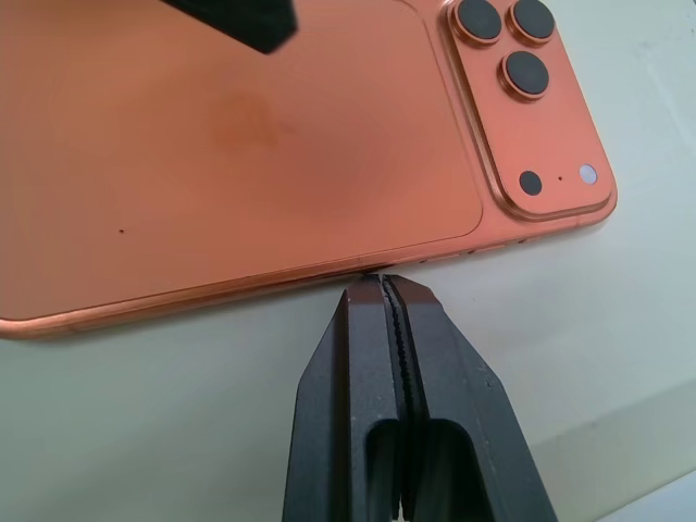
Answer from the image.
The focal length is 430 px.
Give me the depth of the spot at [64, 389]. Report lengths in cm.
The spot at [64, 389] sits about 8.1 centimetres away.
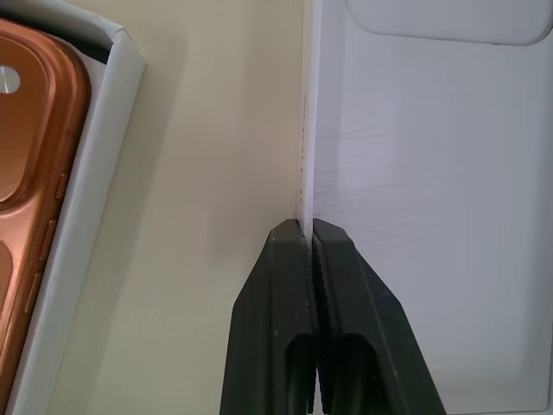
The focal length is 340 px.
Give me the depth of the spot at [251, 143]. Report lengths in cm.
The spot at [251, 143] sits about 10.5 centimetres away.
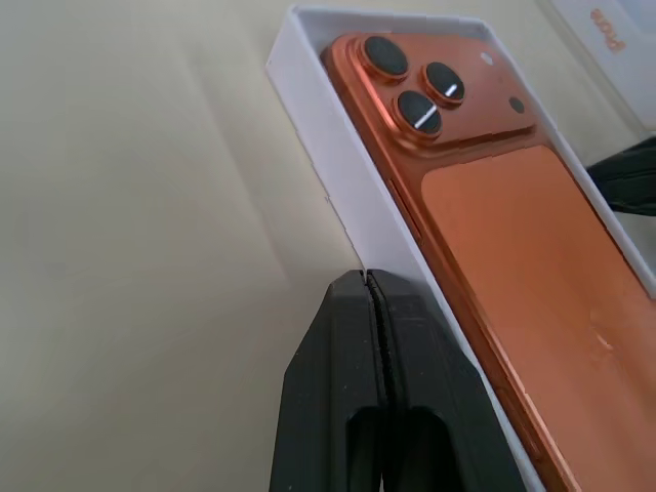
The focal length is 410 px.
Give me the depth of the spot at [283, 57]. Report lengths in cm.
The spot at [283, 57] sits about 11.2 centimetres away.
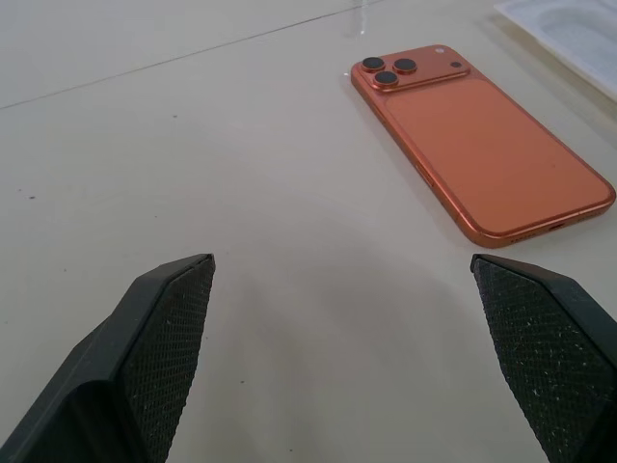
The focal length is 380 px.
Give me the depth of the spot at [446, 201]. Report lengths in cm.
The spot at [446, 201] sits about 17.7 centimetres away.
